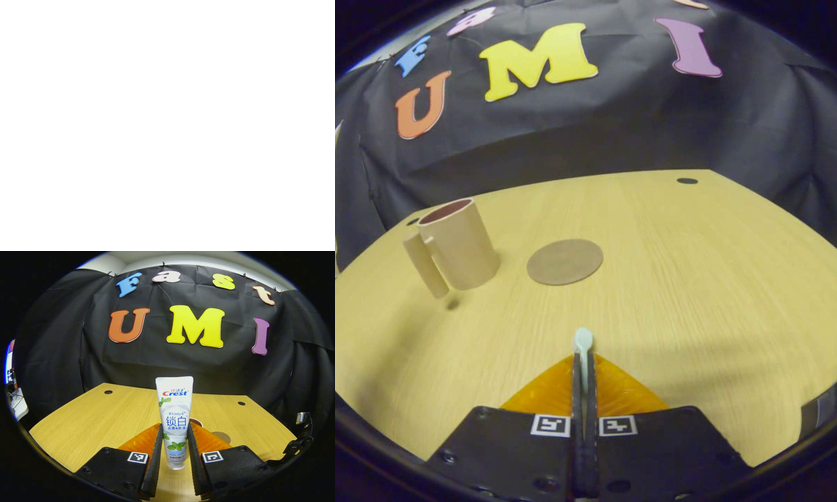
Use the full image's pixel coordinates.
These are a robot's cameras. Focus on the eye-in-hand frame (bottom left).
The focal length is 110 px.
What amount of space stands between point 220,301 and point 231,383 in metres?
0.640

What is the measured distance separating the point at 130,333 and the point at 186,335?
0.346 metres

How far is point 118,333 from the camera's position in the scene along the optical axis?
62.8 cm

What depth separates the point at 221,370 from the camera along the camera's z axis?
614mm

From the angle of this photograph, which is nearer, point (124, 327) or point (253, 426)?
point (253, 426)

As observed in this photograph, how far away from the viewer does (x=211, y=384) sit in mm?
643

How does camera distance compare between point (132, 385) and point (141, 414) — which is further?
point (132, 385)

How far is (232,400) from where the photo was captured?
0.569m

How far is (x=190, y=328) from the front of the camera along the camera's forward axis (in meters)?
0.576

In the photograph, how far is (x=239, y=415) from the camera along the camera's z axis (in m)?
0.399

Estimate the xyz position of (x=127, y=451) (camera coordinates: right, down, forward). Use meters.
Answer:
(-0.034, 0.068, 0.067)

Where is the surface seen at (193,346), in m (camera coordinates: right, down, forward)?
(0.149, -0.197, 0.605)

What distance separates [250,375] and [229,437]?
1.778 feet

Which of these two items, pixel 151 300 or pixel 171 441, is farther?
pixel 151 300

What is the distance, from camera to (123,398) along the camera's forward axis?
538 millimetres

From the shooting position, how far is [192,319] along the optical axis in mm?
563

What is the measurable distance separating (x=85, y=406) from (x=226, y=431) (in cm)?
60.0
